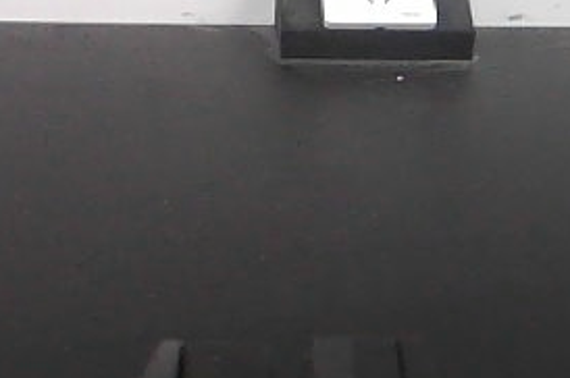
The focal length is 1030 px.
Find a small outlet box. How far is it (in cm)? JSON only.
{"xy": [358, 36], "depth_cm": 75.4}
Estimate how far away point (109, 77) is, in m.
0.70
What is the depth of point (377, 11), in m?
0.76
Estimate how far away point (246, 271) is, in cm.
47.5
